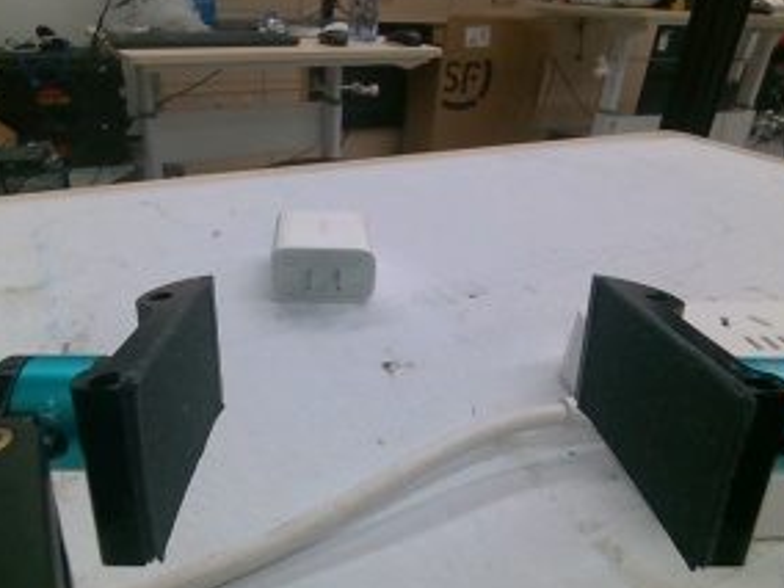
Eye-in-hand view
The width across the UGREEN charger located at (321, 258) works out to 4.5 cm.
